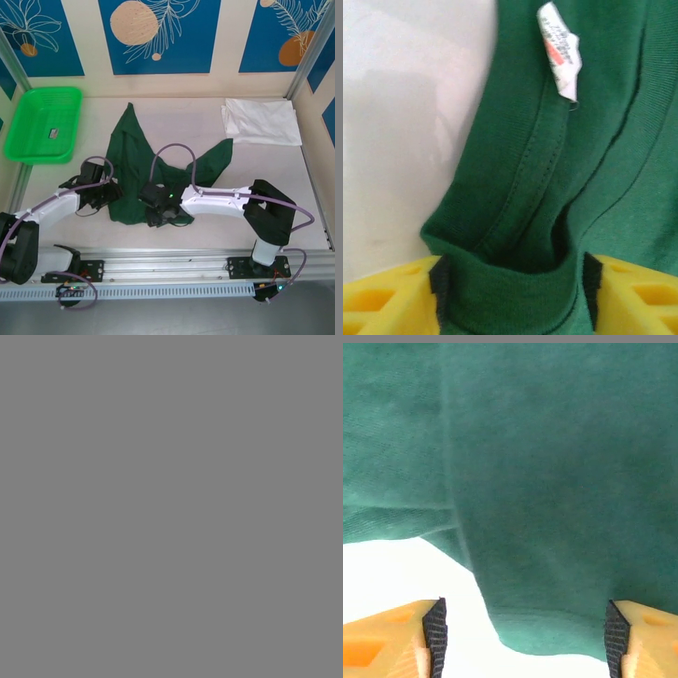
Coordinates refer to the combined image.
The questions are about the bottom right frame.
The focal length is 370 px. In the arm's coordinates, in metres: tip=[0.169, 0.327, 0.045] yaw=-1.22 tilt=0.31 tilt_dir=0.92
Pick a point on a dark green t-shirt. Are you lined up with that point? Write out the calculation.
Dark green t-shirt: pixel (579, 450)
Going straight down, the gripper lands at: (530, 606)
Gap right in the image ≈ 0.012 m
Gap up in the image ≈ 0.044 m
Image right, in the arm's axes = (cos(yaw), sin(yaw)) = (cos(-1.22), sin(-1.22)) = (0.344, -0.939)
Image up, in the arm's axes = (-sin(yaw), cos(yaw)) = (0.939, 0.344)
Move = gap right · image right + gap up · image up = 0.012 · (0.344, -0.939) + 0.044 · (0.939, 0.344) = (0.045, 0.004) m
Target = tip + move = (0.169, 0.327) + (0.045, 0.004) = (0.214, 0.331) m
Distance to move = √(0.045² + 0.004²) = 0.045 m
Lined up (within 0.02 m)? 0.045 ≥ 0.02, so no
